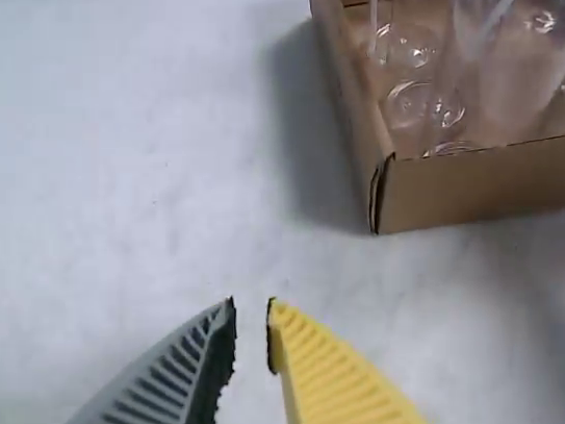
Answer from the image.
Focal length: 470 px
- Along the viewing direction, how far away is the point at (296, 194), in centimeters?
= 21.1
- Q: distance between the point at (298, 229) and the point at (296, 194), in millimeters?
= 18
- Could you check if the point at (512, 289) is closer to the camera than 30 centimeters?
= yes
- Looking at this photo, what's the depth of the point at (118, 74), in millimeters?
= 261
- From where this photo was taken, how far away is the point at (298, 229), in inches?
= 7.9
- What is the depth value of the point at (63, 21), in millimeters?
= 290
